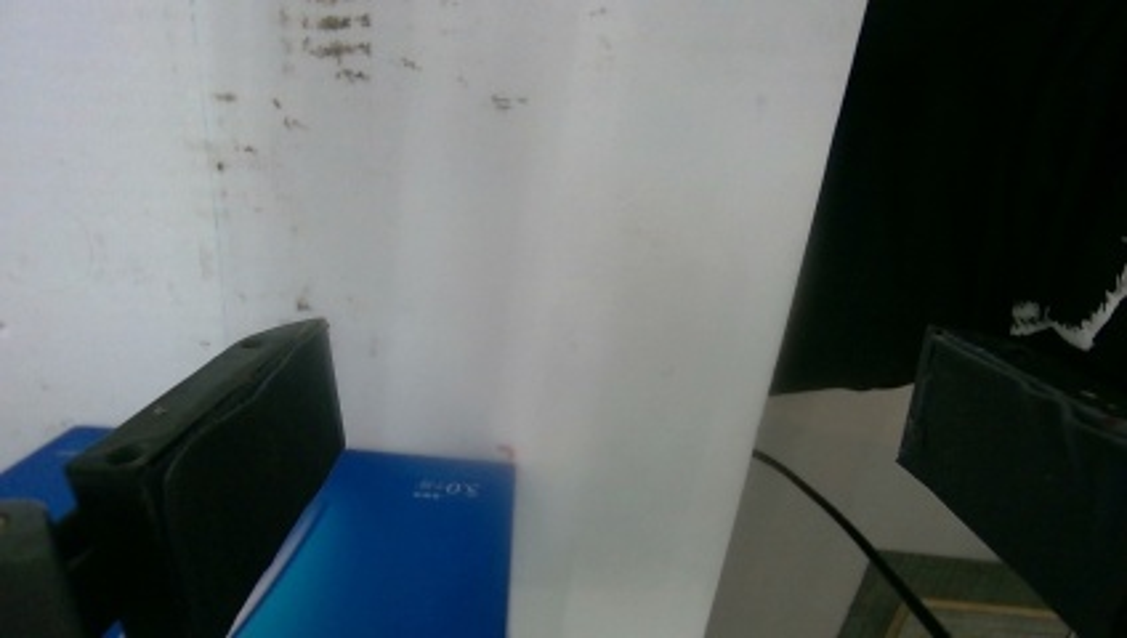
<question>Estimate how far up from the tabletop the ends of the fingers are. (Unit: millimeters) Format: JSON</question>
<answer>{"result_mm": 185}</answer>
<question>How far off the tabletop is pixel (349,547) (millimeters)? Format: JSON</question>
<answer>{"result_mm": 77}</answer>
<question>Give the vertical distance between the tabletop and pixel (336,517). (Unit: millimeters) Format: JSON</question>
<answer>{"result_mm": 58}</answer>
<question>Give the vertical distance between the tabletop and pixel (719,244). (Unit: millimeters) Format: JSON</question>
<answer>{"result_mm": 0}</answer>
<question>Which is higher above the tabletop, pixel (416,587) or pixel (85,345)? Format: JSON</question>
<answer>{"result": "pixel (416,587)"}</answer>
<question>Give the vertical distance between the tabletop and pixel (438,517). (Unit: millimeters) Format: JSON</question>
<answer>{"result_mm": 51}</answer>
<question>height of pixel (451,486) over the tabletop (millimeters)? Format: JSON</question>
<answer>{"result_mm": 27}</answer>
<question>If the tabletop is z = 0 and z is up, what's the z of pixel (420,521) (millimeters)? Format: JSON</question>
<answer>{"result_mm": 56}</answer>
